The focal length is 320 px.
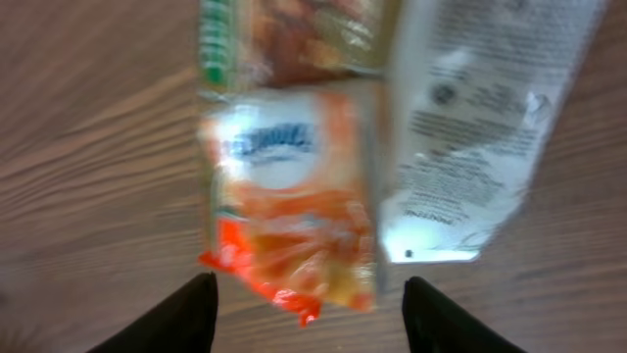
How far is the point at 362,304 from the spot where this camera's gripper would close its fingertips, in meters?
0.041

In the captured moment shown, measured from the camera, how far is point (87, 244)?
0.254 m

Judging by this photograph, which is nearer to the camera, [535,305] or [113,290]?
[535,305]

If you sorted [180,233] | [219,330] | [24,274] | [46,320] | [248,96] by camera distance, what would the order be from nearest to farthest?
[248,96] < [180,233] < [219,330] < [24,274] < [46,320]

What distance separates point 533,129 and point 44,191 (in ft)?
0.983

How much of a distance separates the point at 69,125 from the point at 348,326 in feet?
0.744

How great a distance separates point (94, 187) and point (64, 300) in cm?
17.7

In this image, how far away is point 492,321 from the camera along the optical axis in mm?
191

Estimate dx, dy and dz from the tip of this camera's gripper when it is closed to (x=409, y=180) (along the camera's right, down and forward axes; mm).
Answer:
(39, -33, 30)

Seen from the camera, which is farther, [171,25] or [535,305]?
[535,305]

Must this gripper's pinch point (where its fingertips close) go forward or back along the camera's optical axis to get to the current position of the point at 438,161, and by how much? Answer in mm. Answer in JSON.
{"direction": "forward", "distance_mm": 19}

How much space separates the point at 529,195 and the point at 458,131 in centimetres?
7.3

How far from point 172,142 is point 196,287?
0.123m

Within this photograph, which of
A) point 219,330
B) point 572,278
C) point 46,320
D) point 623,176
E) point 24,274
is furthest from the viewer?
point 46,320

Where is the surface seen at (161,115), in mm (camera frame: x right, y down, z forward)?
(-83, -33, 175)

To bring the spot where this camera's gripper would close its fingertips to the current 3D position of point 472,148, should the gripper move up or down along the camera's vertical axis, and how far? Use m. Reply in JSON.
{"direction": "up", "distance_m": 0.044}

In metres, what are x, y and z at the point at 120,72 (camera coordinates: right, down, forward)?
(-0.100, -0.055, 0.167)

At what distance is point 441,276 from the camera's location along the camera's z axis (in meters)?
0.184

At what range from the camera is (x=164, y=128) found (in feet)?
0.588

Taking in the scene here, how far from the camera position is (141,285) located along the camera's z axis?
0.874 feet

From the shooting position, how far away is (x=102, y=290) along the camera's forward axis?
0.285m

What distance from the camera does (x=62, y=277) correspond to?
291mm

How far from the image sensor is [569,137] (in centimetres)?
13.1

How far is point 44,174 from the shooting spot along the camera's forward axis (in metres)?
0.223

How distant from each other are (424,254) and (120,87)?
186 mm

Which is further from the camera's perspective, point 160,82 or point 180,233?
point 180,233

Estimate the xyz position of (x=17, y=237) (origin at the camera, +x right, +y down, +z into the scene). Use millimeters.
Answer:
(-255, 54, 274)
